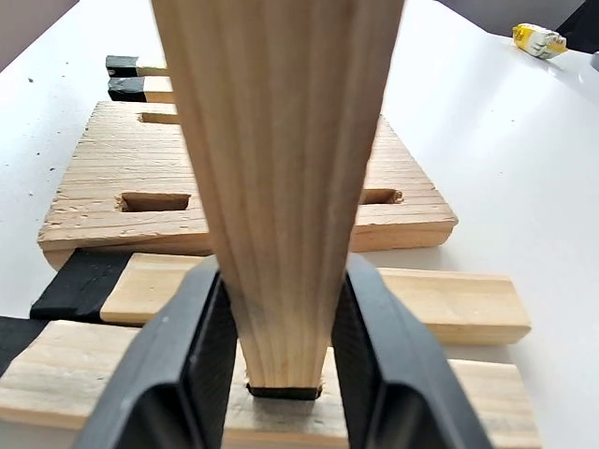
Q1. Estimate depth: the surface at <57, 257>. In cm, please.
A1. Approx. 13.3 centimetres.

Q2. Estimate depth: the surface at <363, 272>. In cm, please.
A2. Approx. 7.4 centimetres.

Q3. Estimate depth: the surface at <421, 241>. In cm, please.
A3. Approx. 16.4 centimetres.

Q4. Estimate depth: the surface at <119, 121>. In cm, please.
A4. Approx. 19.9 centimetres.

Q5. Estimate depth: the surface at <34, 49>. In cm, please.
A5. Approx. 28.7 centimetres.

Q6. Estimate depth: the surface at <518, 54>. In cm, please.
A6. Approx. 45.3 centimetres.

